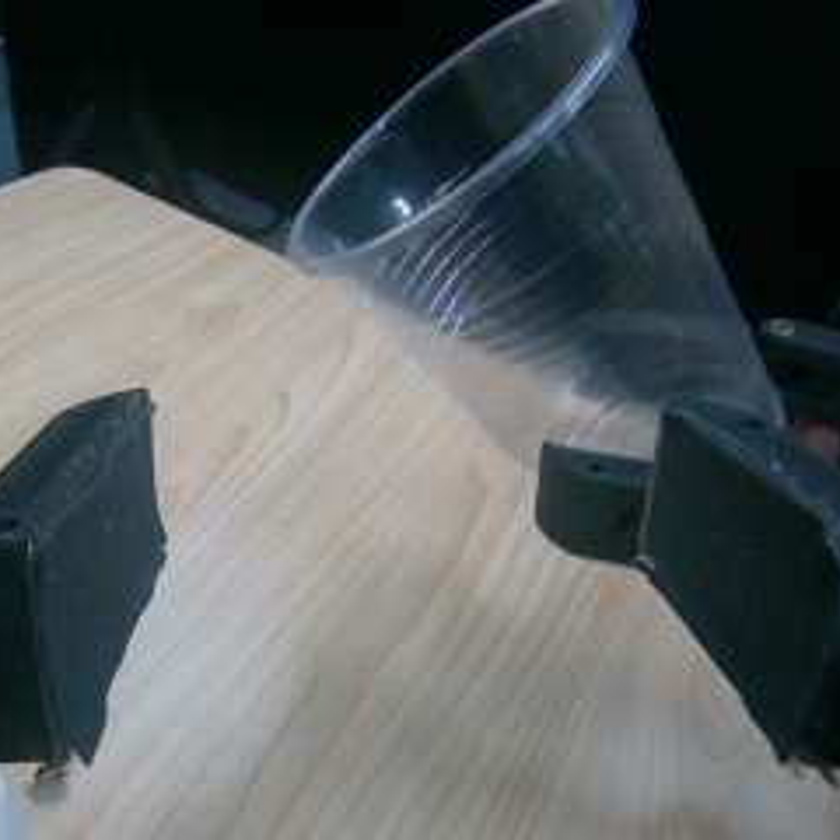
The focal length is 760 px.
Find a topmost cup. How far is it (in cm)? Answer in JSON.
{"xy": [505, 222], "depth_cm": 11.9}
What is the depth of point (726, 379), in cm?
15.0
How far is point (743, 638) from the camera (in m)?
0.081
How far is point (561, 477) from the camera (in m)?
0.151
